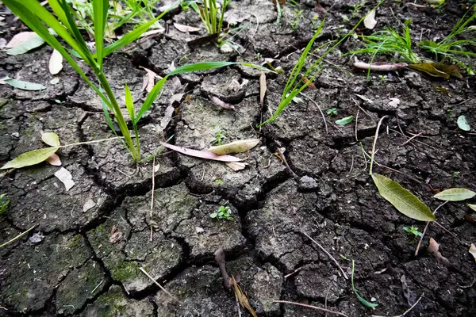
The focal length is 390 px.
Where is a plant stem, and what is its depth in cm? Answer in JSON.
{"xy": [119, 116], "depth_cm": 40.7}
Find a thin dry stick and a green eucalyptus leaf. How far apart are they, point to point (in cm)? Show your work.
Thin dry stick: at (152, 197), depth ≈ 43.4 cm
Green eucalyptus leaf: at (402, 199), depth ≈ 42.9 cm
Difference in the image plane ≈ 27.9 cm
Depth difference = 43.4 - 42.9 = 0.5 cm
Total distance = √(difference in the image plane² + depth difference²) = √(27.9² + 0.5²) = 27.9 cm
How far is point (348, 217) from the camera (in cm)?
42.8
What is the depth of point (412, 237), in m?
0.412
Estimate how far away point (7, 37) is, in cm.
54.6
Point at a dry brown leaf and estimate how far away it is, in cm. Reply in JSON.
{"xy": [235, 147], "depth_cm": 46.4}
